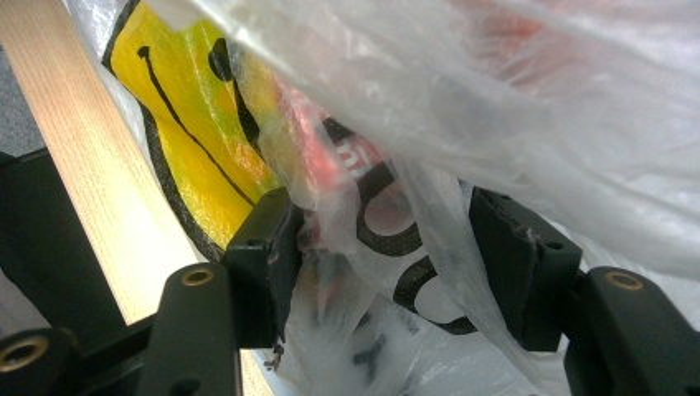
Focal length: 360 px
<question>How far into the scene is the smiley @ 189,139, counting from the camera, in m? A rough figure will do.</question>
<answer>The depth is 0.10 metres.</answer>
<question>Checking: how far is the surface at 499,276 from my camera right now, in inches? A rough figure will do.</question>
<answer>Roughly 3 inches.</answer>
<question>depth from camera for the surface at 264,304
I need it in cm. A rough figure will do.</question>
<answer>Roughly 7 centimetres from the viewpoint.</answer>
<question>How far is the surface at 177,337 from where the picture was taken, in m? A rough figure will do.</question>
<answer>The surface at 177,337 sits about 0.05 metres away.</answer>
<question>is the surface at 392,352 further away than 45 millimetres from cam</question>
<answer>Yes</answer>
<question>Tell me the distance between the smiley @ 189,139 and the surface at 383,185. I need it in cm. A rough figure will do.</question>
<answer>Roughly 5 centimetres.</answer>
